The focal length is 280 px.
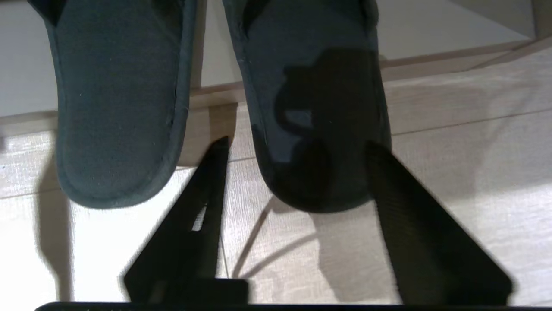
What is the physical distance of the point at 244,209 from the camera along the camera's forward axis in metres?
0.25

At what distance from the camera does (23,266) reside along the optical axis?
0.24 metres

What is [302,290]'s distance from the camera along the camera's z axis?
25.8 cm

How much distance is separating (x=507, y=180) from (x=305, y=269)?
0.21m

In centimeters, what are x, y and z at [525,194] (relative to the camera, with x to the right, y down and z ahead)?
(24.4, 3.7, 26.9)

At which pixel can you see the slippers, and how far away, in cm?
(167, 101), 15.6 cm

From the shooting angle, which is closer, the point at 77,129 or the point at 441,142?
the point at 77,129

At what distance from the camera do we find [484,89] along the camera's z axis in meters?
0.27

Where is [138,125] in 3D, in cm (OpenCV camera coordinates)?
(-7.6, -1.7, 15.3)

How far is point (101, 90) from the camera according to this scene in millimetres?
157

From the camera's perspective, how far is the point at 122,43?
160mm

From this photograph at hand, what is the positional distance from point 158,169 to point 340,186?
9.7 cm

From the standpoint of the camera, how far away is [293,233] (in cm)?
25.6

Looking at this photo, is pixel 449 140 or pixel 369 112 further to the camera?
pixel 449 140

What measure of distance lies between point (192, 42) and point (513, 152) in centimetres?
30.7

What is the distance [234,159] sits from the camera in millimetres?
252

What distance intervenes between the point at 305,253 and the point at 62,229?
0.717ft
